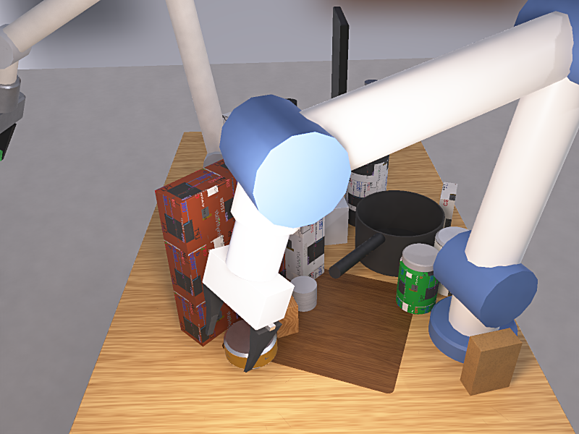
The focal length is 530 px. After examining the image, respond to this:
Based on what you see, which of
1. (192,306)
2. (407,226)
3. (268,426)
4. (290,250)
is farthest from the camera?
(407,226)

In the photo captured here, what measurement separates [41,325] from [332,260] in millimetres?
1618

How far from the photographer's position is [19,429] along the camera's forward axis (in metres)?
1.76

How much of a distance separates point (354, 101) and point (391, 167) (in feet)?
2.84

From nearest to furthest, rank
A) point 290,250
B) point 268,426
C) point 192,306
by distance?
point 268,426 < point 192,306 < point 290,250

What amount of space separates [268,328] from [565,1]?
0.51 metres

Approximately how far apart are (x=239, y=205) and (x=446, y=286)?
16.41 inches

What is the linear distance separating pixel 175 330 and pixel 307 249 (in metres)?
0.27

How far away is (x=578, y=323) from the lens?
210.9 cm

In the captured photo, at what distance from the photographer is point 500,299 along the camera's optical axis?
2.463ft

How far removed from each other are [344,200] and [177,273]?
40.3 centimetres

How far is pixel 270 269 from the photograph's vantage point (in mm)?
584

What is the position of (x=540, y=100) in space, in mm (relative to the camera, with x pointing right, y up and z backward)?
(308, 144, -646)

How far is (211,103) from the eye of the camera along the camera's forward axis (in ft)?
3.48

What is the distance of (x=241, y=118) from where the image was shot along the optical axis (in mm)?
542

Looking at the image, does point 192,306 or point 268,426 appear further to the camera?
point 192,306

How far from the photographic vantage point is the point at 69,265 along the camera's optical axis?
2.51 m

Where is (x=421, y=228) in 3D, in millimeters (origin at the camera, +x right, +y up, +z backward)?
(277, -25, -1104)

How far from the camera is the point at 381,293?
3.169 ft

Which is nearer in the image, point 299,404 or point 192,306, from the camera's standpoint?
point 299,404

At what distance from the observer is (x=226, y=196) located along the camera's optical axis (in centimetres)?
77.8

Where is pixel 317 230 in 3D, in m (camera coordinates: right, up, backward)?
(0.050, -0.024, -0.948)
